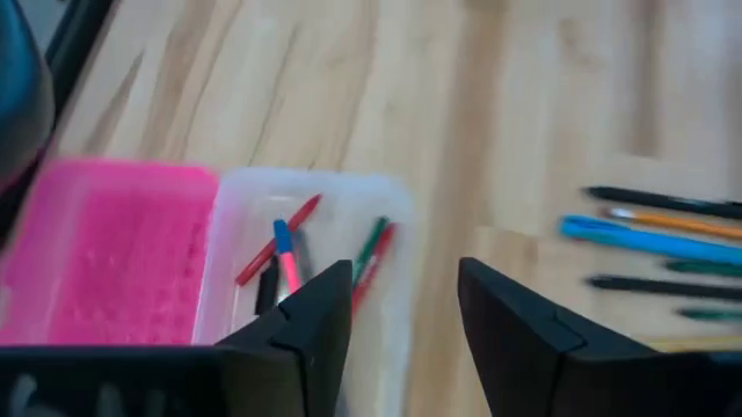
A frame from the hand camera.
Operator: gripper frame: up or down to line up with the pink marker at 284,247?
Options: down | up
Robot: down
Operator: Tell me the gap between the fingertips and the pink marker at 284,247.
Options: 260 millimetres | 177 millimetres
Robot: 177 millimetres
